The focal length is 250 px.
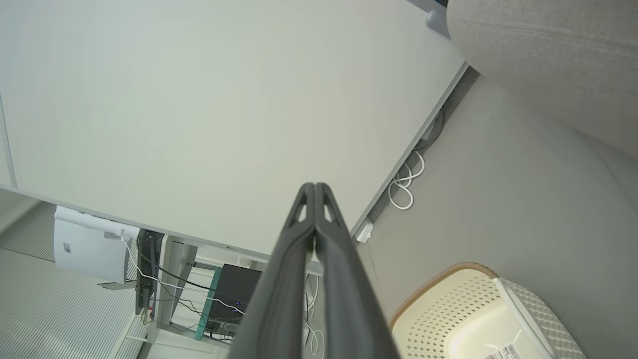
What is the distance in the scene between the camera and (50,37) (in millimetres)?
538

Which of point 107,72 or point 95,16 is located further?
point 107,72

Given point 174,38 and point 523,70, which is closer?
point 523,70

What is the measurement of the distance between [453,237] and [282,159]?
1.727ft

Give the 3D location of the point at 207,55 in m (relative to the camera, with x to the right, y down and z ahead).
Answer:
(-0.272, -0.304, 0.600)

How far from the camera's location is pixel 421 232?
718 mm

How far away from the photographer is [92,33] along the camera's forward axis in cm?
54.7

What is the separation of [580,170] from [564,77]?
0.327 meters

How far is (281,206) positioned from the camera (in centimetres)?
87.2

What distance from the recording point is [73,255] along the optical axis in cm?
87.7

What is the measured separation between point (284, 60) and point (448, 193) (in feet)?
1.862

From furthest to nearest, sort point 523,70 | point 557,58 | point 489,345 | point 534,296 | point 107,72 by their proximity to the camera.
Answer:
point 107,72, point 489,345, point 534,296, point 523,70, point 557,58

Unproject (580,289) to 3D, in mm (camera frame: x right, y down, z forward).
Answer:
(414, 176, 352)

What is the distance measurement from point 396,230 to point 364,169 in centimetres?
23.9

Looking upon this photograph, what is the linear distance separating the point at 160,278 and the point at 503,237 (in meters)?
1.224

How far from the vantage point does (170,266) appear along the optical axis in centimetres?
105.7

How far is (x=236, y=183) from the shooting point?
31.82 inches

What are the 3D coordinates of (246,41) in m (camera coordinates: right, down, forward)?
(-0.171, -0.334, 0.592)

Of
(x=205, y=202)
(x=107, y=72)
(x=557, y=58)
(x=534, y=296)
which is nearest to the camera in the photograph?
(x=557, y=58)

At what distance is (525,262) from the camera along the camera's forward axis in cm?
44.0

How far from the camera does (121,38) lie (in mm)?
560

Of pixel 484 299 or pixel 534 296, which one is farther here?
pixel 484 299

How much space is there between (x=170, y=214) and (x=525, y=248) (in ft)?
3.298
